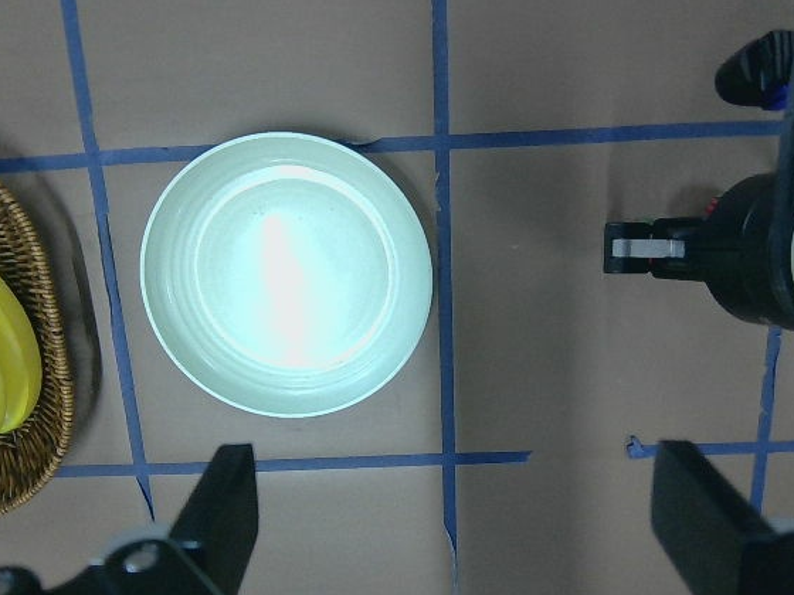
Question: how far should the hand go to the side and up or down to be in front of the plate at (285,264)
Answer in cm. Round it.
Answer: 10 cm left, then 0 cm up

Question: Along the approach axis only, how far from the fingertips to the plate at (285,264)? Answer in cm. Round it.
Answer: 31 cm

